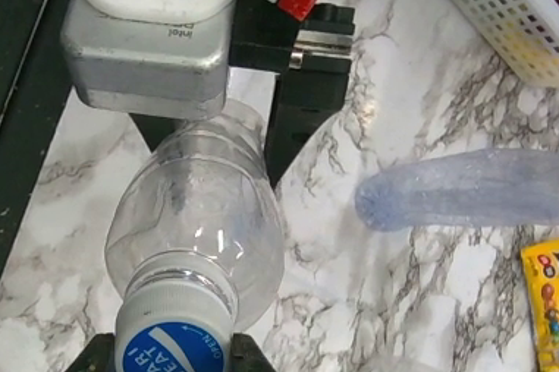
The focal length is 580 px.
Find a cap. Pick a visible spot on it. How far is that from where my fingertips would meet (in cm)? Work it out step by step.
Where the fingertips would meet: at (176, 348), depth ≈ 14.9 cm
Cap: at (175, 324), depth ≈ 13.1 cm
Forward = object depth − fingertip depth = 13.1 − 14.9 = -1.8 cm
Right of the fingertips ≈ 0.0 cm
Down from the fingertips ≈ -0.8 cm
Straight-line distance = √(forward² + right² + down²) = √((-1.8)² + 0.0² + (-0.8)²) = 2.0 cm
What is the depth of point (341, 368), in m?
0.470
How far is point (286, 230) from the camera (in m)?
0.453
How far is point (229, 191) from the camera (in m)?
0.185
